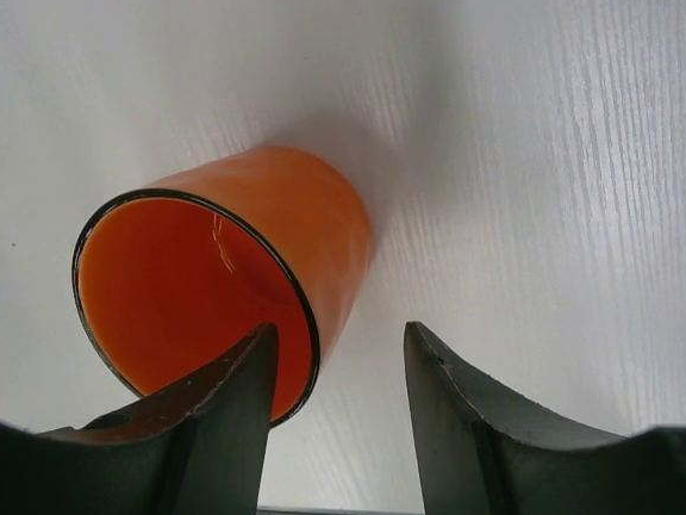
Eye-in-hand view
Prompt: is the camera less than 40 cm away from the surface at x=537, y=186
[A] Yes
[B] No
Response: A

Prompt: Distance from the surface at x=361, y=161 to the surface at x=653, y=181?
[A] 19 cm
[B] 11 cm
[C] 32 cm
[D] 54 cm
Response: B

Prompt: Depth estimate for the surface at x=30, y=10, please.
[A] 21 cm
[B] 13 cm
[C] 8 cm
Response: A

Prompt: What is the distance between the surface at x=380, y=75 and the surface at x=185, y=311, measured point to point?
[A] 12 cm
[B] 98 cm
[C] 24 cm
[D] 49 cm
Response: A

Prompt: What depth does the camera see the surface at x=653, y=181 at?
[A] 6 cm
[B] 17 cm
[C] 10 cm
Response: B

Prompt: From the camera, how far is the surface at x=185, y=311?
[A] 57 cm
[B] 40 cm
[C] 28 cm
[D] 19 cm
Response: D

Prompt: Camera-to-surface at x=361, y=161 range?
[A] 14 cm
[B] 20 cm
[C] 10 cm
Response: B

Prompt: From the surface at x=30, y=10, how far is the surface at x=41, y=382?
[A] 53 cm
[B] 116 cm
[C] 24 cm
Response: C

